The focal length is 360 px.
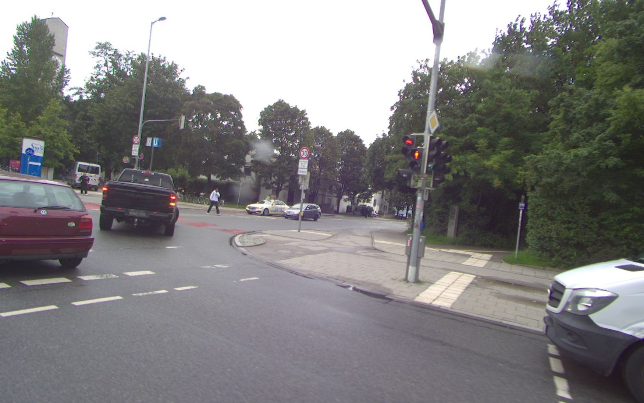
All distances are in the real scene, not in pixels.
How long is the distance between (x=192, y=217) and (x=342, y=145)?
1592 inches

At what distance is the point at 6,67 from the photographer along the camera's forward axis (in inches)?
1970

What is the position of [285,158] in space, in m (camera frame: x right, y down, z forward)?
(-4.15, -4.82, 41.86)

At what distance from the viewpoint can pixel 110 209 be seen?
33.1 feet

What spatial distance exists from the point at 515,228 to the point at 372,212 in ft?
164

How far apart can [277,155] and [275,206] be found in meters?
15.0

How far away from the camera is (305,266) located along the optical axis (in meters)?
9.18

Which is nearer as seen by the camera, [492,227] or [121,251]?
[121,251]

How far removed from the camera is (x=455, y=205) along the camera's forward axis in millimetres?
20089

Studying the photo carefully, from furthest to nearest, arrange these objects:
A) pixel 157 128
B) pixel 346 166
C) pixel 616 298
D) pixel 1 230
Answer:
pixel 346 166, pixel 157 128, pixel 1 230, pixel 616 298

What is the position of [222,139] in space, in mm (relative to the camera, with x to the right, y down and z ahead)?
(-10897, -6533, 39861)

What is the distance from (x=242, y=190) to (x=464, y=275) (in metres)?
37.4

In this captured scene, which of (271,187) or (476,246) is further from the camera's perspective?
(271,187)

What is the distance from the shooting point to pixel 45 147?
102 feet

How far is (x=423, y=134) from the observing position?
8757mm

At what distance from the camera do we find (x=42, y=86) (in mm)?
48415

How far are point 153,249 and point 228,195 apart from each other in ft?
123

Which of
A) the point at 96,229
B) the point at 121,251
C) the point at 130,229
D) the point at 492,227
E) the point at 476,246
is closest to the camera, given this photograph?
the point at 96,229

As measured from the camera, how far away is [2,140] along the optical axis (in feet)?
115

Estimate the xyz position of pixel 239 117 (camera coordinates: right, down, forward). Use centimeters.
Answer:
(-968, -954, 4295)

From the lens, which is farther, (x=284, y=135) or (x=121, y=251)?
(x=284, y=135)

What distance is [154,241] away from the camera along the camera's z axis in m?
10.0

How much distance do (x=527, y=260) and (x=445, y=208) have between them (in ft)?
23.8
